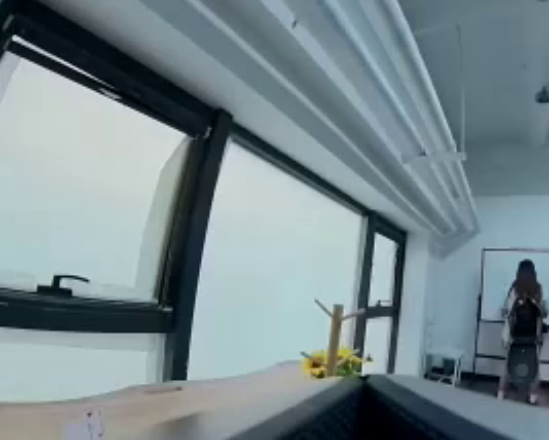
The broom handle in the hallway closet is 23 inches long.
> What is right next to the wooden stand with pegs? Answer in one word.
Flowers
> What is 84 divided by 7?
It's 12
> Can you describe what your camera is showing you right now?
I see a tilted view of a pale room with large dark-framed windows along the left and pipes running under the ceiling. A small wooden stand with pegs and some yellow flowers are near a wooden surface in front of the windows. In the background, someone with long hair stands with their back to me, facing a board.
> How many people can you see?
Just one
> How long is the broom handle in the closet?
The broom handle is 23 inches long.
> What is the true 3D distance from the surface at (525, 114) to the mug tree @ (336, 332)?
approximately 3.61 metres
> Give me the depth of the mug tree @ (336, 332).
approximately 0.58 metres
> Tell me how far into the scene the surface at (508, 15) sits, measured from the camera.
approximately 1.64 metres
